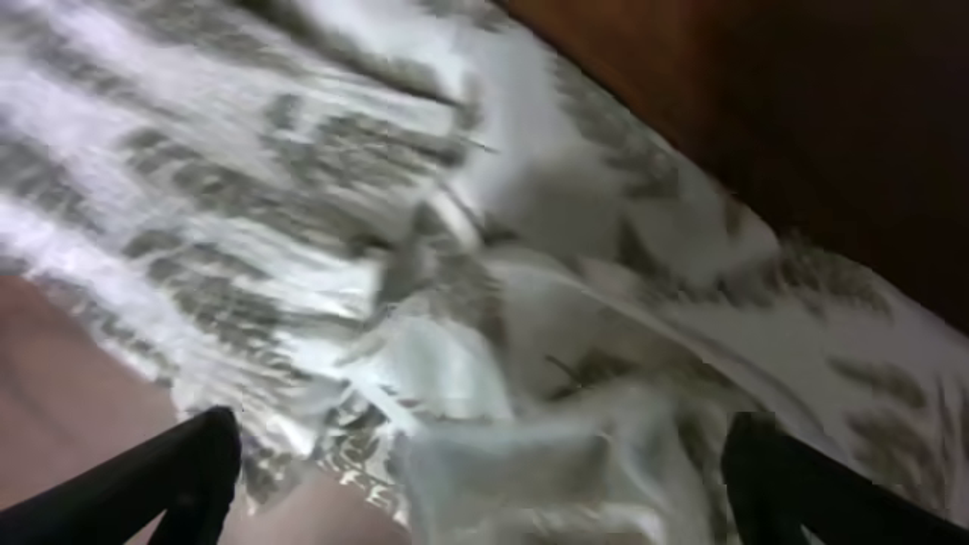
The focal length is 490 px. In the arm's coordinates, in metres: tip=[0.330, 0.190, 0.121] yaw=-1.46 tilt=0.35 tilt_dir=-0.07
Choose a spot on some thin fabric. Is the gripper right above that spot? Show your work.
Thin fabric: pixel (291, 274)
Going straight down, the gripper lands at: (464, 337)
Error right in the image ≈ -0.063 m
Error up in the image ≈ 0.026 m
Image right, in the arm's axes = (cos(yaw), sin(yaw)) = (cos(-1.46), sin(-1.46)) = (0.111, -0.994)
Image up, in the arm's axes = (-sin(yaw), cos(yaw)) = (0.994, 0.111)
Move = error right × image right + error up × image up = -0.063 × (0.111, -0.994) + 0.026 × (0.994, 0.111) = (0.019, 0.066) m
New position = tip + move = (0.330, 0.190) + (0.019, 0.066) = (0.349, 0.256) m
Length of the move = √(0.019² + 0.066²) = 0.069 m
Lined up (within 0.02 m)? 0.069 ≥ 0.02, so no
